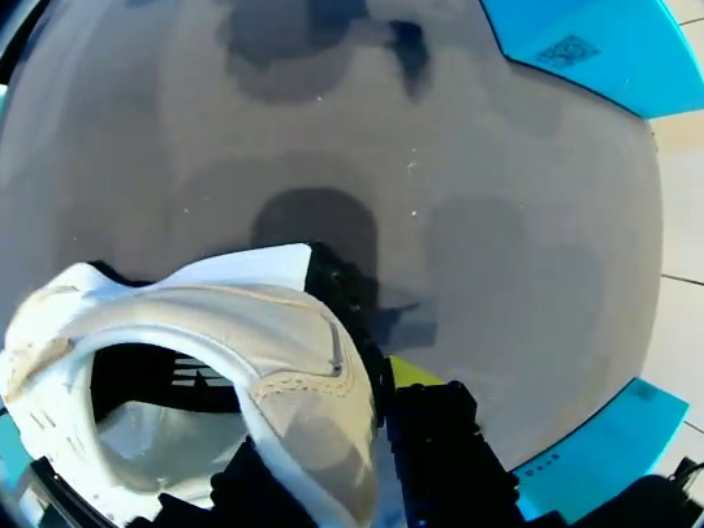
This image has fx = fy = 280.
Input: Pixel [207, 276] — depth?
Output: 0.107 meters
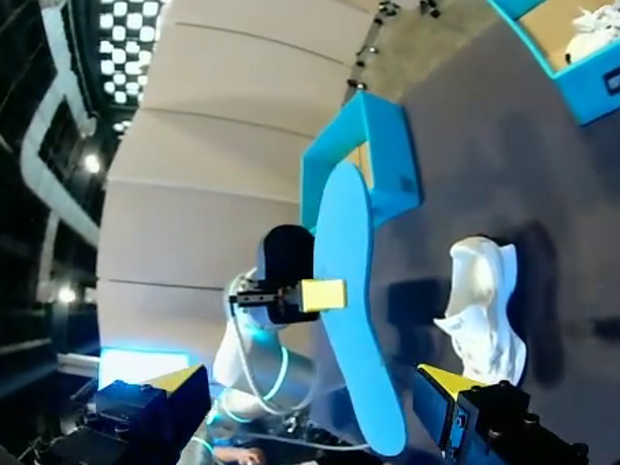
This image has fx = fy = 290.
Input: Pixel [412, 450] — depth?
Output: 0.490 meters
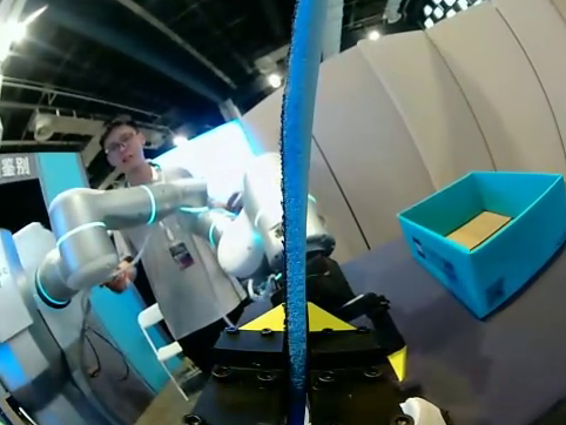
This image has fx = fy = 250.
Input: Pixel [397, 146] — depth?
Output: 1.621 meters
